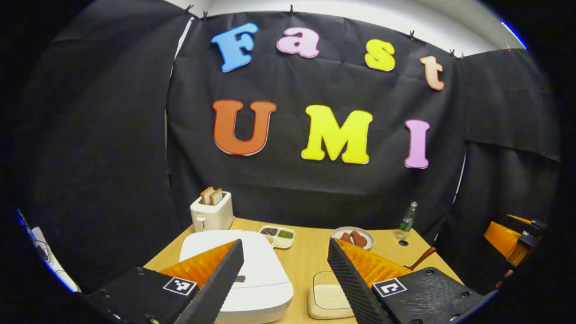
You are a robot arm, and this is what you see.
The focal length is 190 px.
Prompt: From this vantage point, how far off is point (422, 175) in mm? No need to be exact. Just the number.
Response: 794

Prompt: need distance point (424, 258) to point (354, 193)
Report lengths in mm. No need to be exact. Just the number.
Response: 554

Prompt: Where in the image can you see a small two-part dish? Write 'NOT_FOUND' for anything that's not in the picture.
Response: (277, 235)

Prompt: How far into the scene is the white toaster, counting from the camera in mm? No need to be exact. Just the number. Write 'NOT_FOUND' for anything that's not in the picture.
Response: 605

Prompt: Where along the depth axis is the wooden table near (302, 253), counting from the camera in mm? No need to be exact. Just the number. Write 'NOT_FOUND' for anything that's not in the picture.
Response: 618

